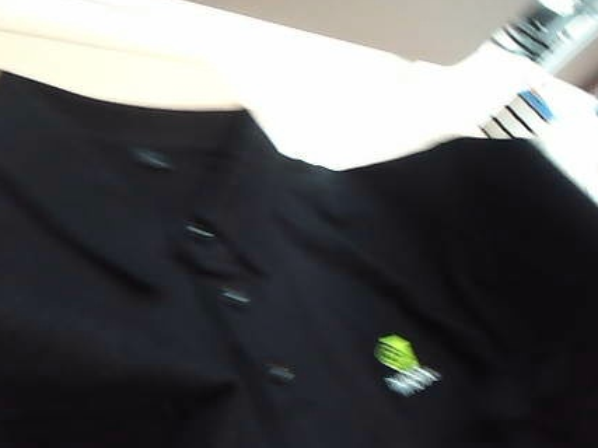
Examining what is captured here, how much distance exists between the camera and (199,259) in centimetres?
32.1

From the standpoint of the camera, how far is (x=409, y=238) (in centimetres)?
41.5

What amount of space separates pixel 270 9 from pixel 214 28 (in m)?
0.05

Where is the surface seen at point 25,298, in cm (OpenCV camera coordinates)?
(-10.2, 2.8, 23.4)

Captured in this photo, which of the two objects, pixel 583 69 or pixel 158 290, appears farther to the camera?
pixel 583 69

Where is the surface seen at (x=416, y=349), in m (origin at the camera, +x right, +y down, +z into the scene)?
(0.069, 0.074, 0.375)

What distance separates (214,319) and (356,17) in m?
0.37

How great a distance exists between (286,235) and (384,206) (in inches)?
3.20

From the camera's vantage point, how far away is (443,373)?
0.37 metres

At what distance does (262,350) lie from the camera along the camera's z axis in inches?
12.00

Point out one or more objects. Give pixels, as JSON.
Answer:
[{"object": "shirt", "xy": [95, 326]}]

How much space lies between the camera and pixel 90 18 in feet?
1.38

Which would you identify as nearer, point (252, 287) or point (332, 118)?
point (252, 287)

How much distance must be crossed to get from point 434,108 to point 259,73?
282 mm

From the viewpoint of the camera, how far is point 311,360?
320 millimetres

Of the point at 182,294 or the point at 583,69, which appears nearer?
the point at 182,294

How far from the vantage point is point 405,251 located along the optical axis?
0.41 metres

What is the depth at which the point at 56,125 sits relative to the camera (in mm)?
324
